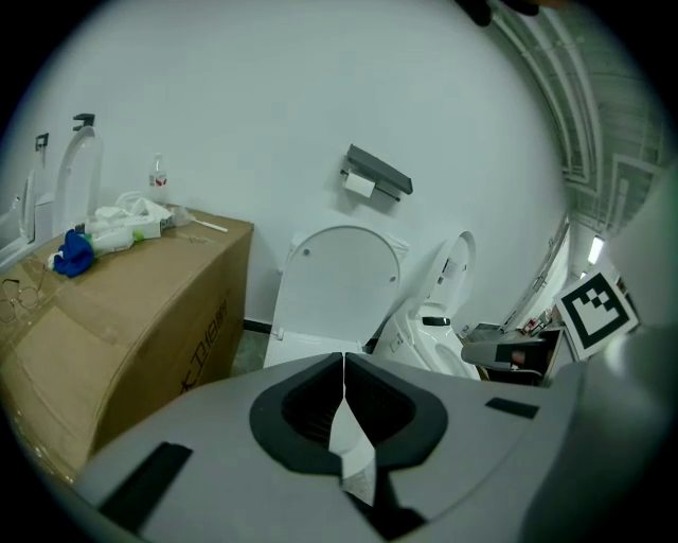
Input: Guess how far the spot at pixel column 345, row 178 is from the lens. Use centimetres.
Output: The z-distance from the camera to the spot at pixel column 345, row 178 is 55.4 centimetres.
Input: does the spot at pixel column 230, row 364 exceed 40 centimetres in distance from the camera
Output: yes
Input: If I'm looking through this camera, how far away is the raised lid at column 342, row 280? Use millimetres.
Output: The raised lid at column 342, row 280 lies at roughly 462 millimetres from the camera.
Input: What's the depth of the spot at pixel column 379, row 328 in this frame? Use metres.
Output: In camera coordinates, the spot at pixel column 379, row 328 has a depth of 1.064 metres.
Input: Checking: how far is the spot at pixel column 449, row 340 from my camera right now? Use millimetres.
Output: Relative to the camera, the spot at pixel column 449, row 340 sits at a depth of 794 millimetres.
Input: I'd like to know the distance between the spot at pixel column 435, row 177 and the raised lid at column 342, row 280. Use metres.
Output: The real-world distance between the spot at pixel column 435, row 177 and the raised lid at column 342, row 280 is approximately 0.670 metres.
